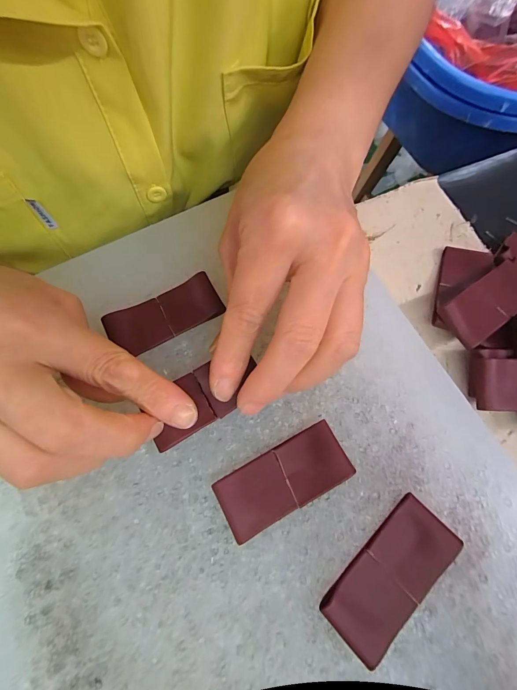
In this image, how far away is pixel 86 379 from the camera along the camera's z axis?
134mm

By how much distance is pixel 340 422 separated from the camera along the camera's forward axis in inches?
6.27

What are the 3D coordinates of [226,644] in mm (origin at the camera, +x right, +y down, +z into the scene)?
(-13, 121, 132)

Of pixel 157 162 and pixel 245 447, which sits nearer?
pixel 245 447

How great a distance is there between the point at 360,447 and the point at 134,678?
0.131 m

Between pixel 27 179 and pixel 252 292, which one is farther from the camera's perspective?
pixel 27 179

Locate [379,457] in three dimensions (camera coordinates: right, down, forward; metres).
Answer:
(0.057, 0.053, 0.154)

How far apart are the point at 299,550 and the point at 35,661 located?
0.115 meters

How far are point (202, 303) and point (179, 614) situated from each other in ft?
0.462

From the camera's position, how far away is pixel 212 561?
0.141 m

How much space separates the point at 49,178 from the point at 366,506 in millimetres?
241

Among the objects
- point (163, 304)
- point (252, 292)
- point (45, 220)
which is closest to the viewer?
point (252, 292)

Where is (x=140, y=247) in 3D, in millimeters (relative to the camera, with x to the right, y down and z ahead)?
(-72, -59, 197)

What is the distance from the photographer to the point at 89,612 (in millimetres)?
136

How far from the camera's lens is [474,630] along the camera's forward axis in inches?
5.19

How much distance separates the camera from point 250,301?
0.433 feet

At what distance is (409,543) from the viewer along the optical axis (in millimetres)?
139

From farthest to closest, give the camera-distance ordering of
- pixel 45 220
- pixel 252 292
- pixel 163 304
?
pixel 45 220
pixel 163 304
pixel 252 292

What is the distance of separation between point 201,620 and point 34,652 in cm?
6.8

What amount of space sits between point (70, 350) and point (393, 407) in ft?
0.484

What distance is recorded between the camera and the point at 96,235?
0.226 meters

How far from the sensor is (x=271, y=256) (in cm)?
12.3

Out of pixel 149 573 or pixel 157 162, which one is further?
pixel 157 162
